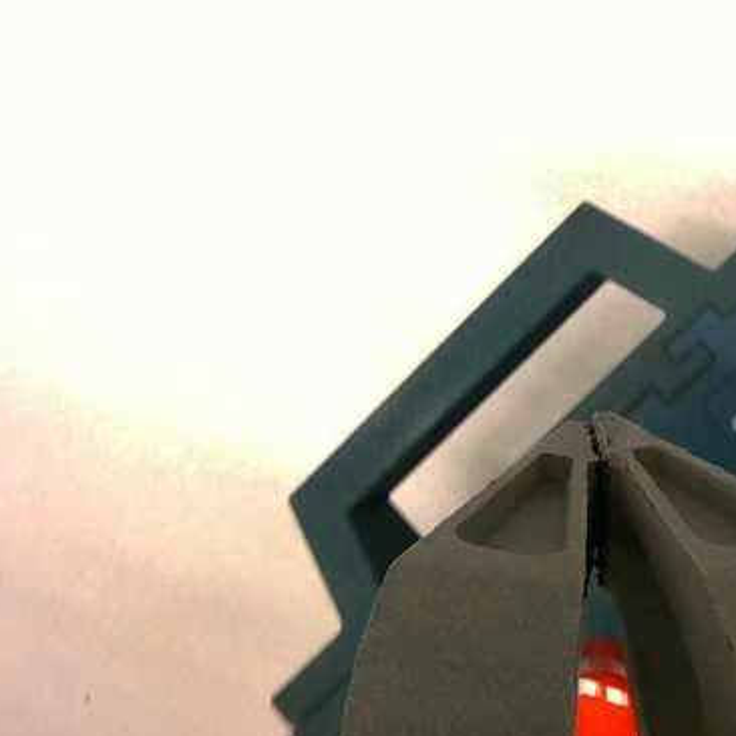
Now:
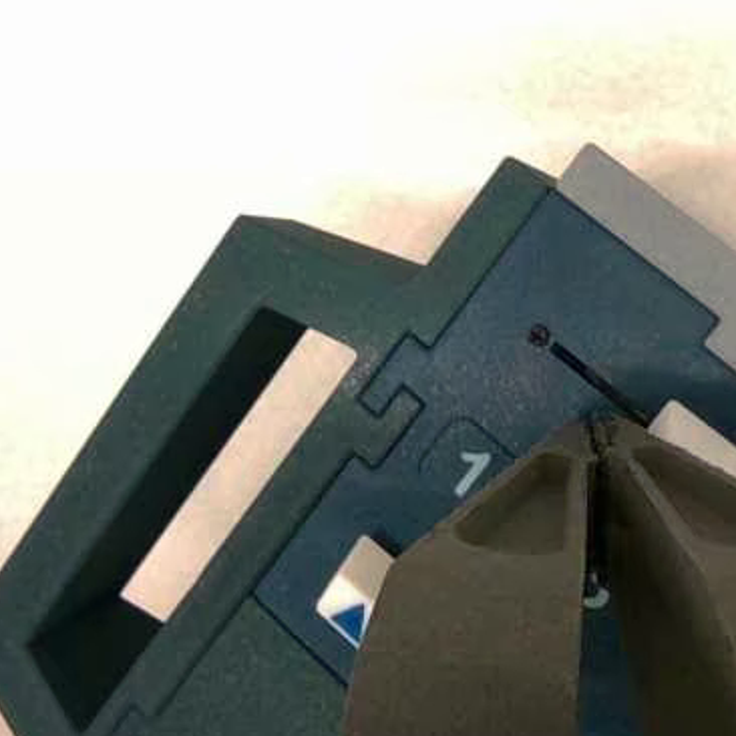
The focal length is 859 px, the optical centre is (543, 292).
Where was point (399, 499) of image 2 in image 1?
[686, 426]
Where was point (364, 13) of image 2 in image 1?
[618, 67]
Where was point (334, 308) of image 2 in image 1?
[653, 280]
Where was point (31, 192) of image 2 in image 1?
[303, 169]
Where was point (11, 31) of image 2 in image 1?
[308, 38]
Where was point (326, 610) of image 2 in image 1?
hidden
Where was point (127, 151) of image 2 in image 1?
[395, 148]
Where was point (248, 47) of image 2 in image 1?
[514, 80]
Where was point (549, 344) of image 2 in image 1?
out of view
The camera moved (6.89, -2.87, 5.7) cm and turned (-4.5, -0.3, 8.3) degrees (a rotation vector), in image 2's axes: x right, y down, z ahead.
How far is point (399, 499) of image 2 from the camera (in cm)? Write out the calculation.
In image 1: (686, 426)
Lens distortion: small
Without the rotation = (686, 426) rotated by (4.5, 0.3, -8.3) degrees = (702, 336)
Parallax in x = 702 - 399 = 303 px
Pixels from centre = 702 - 543 = 159 px
Depth = (focal length × move right - pixels from centre × move ahead) / parallax = (859 × 6.89 - 159 × 5.7) / 303 = (5918.51 - 906.3) / 303 = 5012.21 / 303 = 16.5 cm
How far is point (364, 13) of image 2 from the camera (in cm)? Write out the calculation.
In image 1: (618, 67)
Lens distortion: small
Without the rotation = (618, 67) rotated by (4.5, 0.3, -8.3) degrees = (585, -16)
Parallax in x = 585 - 364 = 221 px
Pixels from centre = 585 - 543 = 42 px
Depth = (focal length × move right - pixels from centre × move ahead) / parallax = (859 × 6.89 - 42 × 5.7) / 221 = (5918.51 - 239.4) / 221 = 5679.11 / 221 = 25.7 cm
